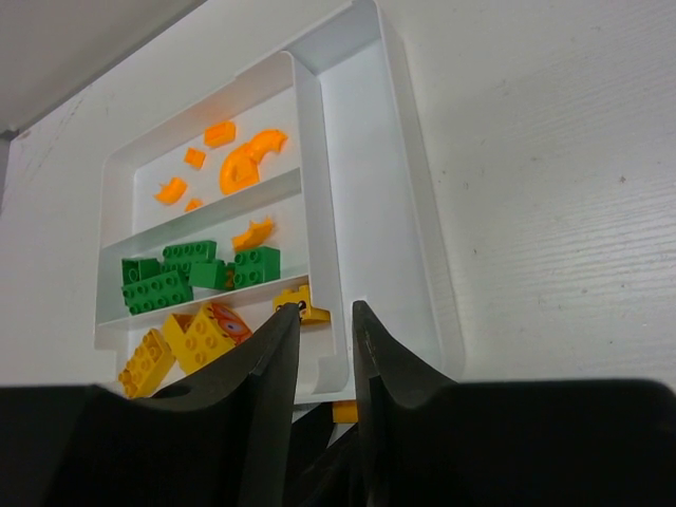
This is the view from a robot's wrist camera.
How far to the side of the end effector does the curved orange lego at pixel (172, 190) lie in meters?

0.161 metres to the left

